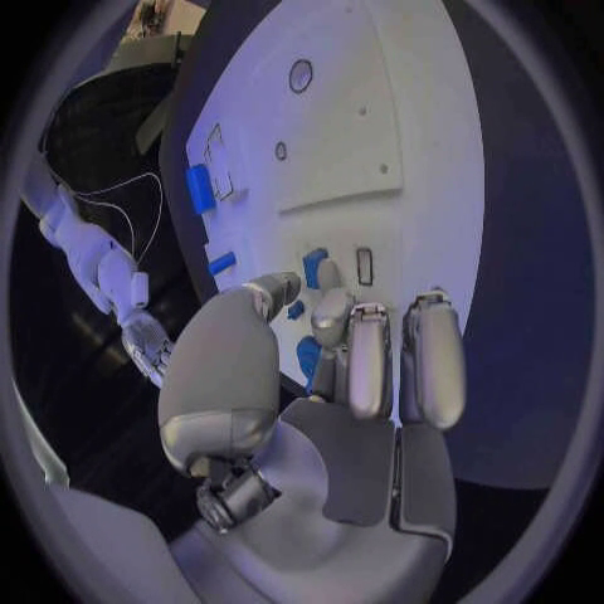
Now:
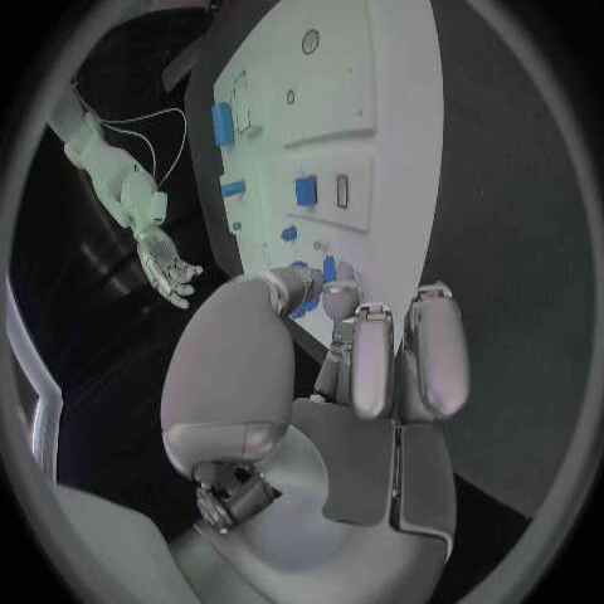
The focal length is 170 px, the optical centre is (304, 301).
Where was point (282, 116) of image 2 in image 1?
[273, 177]
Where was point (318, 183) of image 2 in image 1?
[332, 257]
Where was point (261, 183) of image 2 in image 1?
[254, 256]
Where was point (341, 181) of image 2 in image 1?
[363, 255]
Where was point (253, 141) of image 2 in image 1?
[238, 208]
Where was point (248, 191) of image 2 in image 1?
[239, 266]
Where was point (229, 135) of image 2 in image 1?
[209, 202]
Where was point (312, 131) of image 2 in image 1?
[317, 194]
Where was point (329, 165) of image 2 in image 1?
[344, 236]
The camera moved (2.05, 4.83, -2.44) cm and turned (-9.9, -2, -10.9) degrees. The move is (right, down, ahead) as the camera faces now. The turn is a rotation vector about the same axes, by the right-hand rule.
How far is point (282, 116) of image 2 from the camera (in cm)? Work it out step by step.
Match in image 1: (273, 177)
Lens distortion: too large to triangulate
Estimated depth ≈ 14.5 cm
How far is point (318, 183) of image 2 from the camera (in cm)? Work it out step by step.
Match in image 1: (332, 257)
Lens distortion: too large to triangulate
Estimated depth ≈ 15.3 cm
